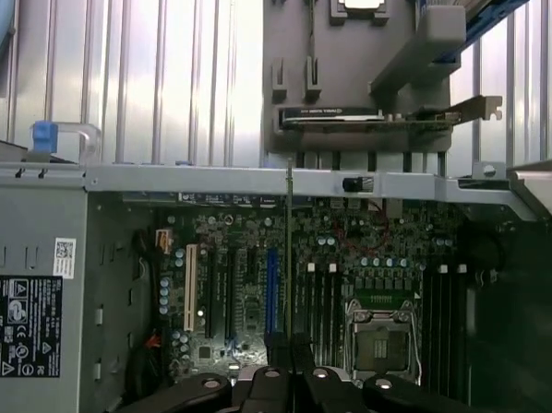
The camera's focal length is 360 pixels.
the spot at pixel (296, 145) range from camera: 397mm
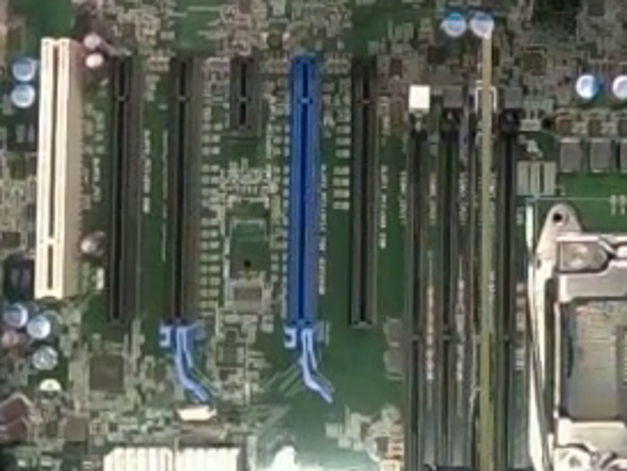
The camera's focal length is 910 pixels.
the spot at pixel (173, 320) range from camera: 317mm
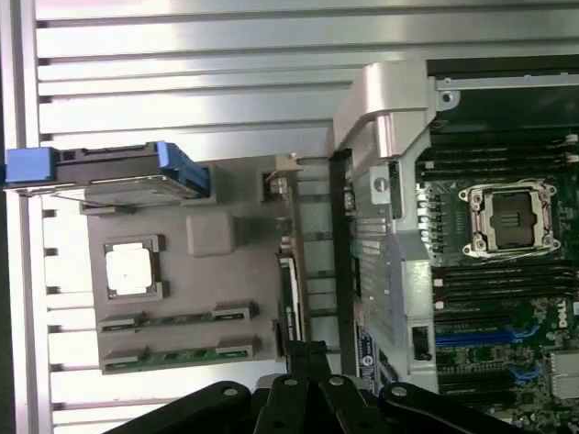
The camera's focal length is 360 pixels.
the spot at pixel (546, 162) range from camera: 367mm
